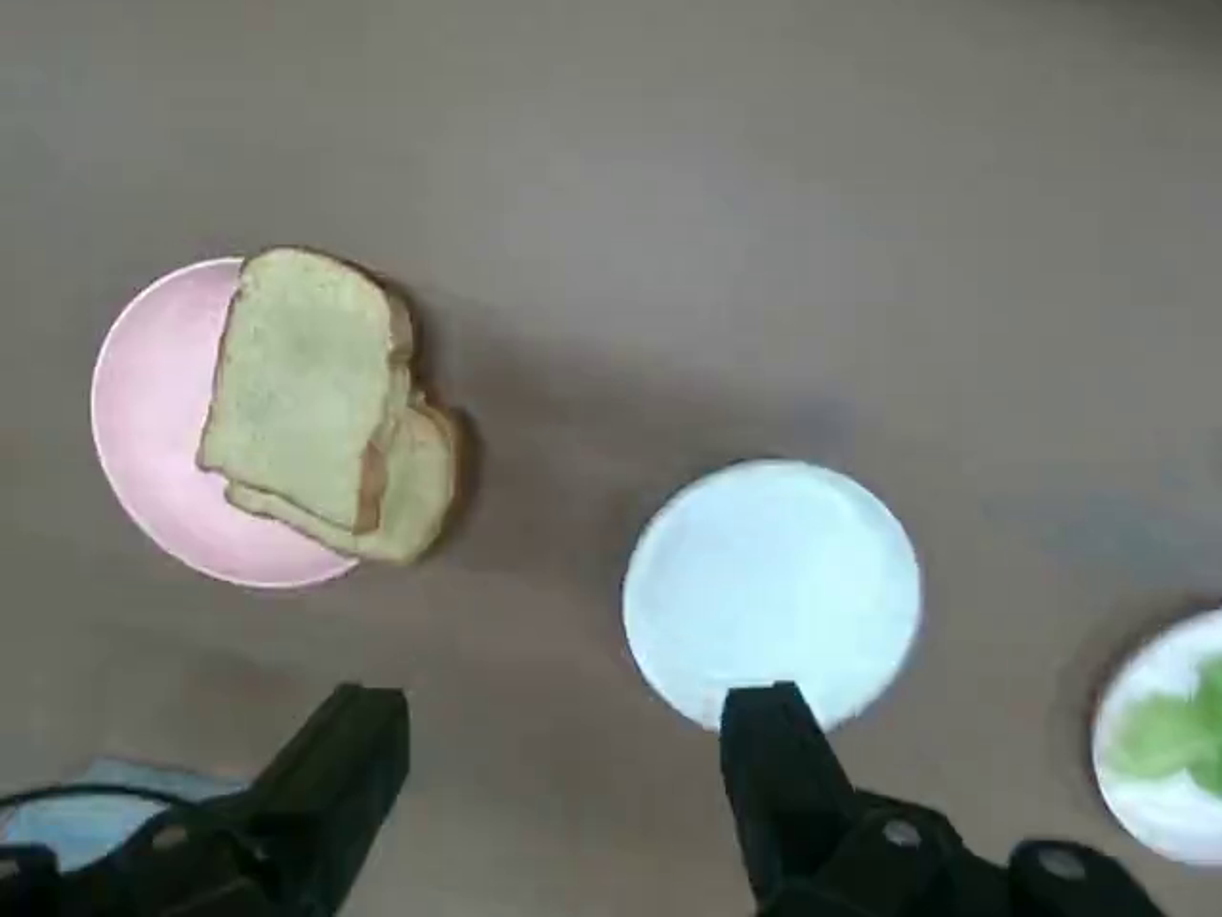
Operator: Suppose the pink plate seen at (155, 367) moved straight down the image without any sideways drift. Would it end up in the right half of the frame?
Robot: no
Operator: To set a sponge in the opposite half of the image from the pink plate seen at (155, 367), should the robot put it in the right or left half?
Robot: right
